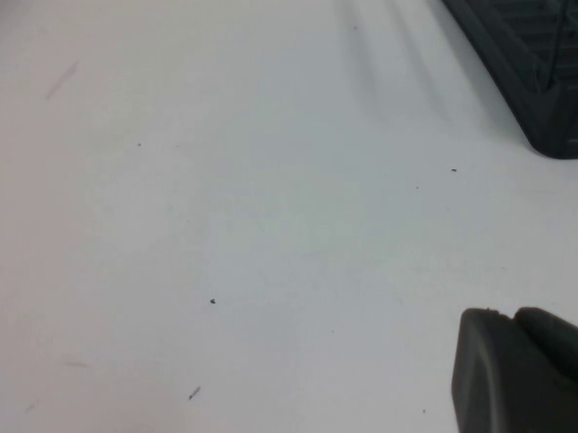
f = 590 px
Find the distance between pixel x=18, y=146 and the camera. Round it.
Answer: 0.37 meters
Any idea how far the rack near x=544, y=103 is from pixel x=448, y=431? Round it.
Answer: 0.18 meters
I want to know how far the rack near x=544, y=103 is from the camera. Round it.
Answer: 0.30 meters
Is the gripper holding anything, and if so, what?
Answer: Nothing that can be seen
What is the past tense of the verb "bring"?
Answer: The past tense of "bring" is "brought".
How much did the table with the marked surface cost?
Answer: Can't tell from the photo
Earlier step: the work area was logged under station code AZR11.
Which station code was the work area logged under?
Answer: AZR11
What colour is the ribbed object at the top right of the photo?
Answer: The ribbed object is black.
